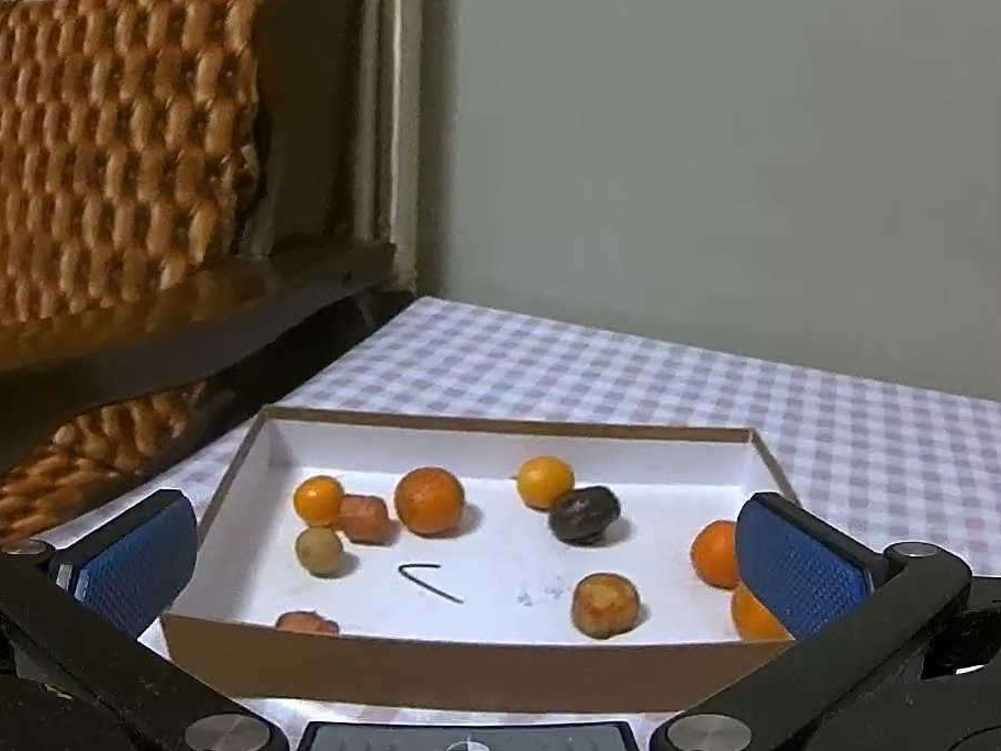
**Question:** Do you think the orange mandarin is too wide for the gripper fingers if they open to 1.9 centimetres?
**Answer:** Yes.

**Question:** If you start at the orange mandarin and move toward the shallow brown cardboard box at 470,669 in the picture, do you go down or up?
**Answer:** Down.

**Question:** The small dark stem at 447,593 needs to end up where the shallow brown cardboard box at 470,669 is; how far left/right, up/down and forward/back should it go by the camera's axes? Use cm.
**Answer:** Right: 1.2 centimetres, down: 0.2 centimetres, back: 9.1 centimetres.

